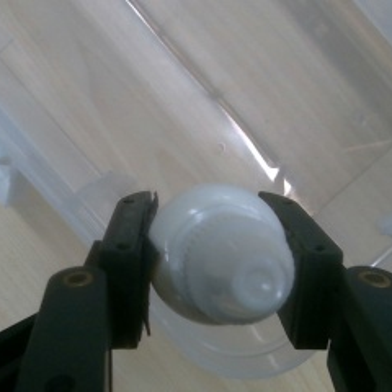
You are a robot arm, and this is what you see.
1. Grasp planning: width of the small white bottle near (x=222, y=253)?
~29 mm.
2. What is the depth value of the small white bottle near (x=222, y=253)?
~71 mm.
